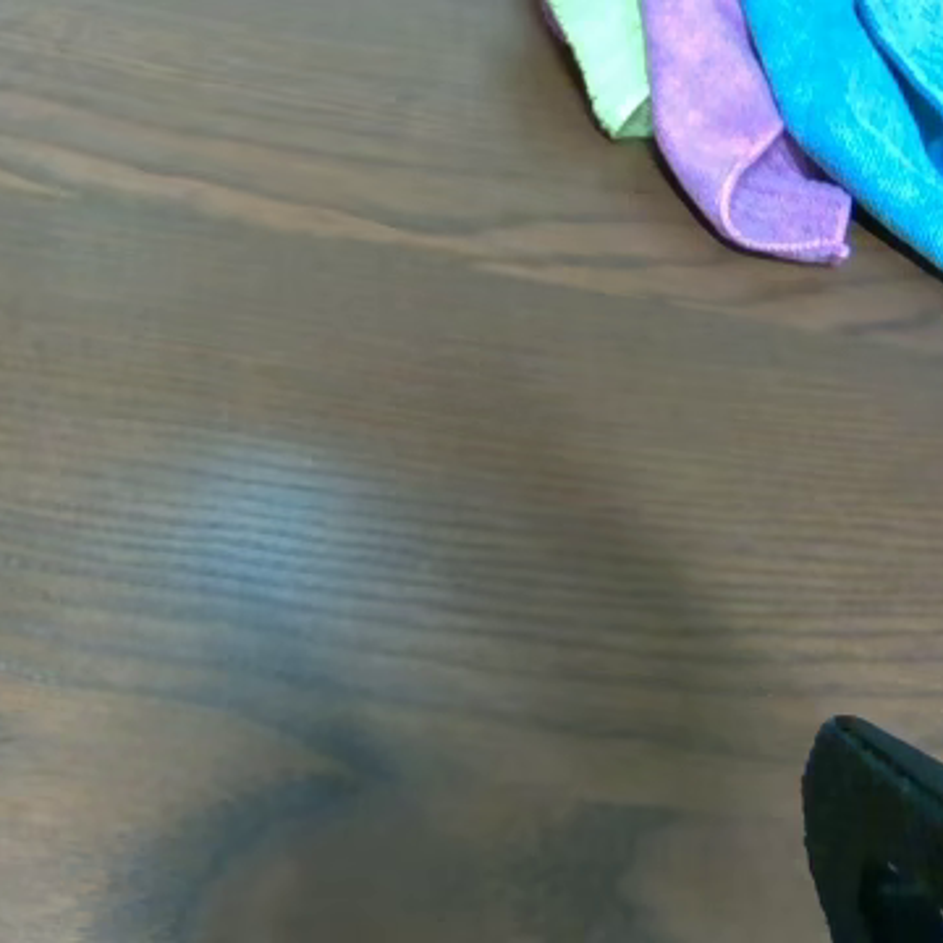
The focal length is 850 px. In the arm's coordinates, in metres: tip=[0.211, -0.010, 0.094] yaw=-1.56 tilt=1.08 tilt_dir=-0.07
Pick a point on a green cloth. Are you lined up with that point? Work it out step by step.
Green cloth: at (601, 64)
Going straight down, the gripper lands at: (313, 928)
Error right in the picture ≈ 0.096 m
Error up in the picture ≈ 0.316 m
Picture right, in the arm's axes = (cos(yaw), sin(yaw)) = (cos(-1.56), sin(-1.56)) = (0.011, -1.000)
Picture up, in the arm's axes = (-sin(yaw), cos(yaw)) = (1.000, 0.011)
Move = error right × picture right + error up × picture up = 0.096 × (0.011, -1.000) + 0.316 × (1.000, 0.011) = (0.317, -0.093) m
Target = tip + move = (0.211, -0.010) + (0.317, -0.093) = (0.528, -0.103) m
Length of the move = √(0.317² + (-0.093)²) = 0.330 m
Lined up (within 0.02 m)? 0.330 ≥ 0.02, so no
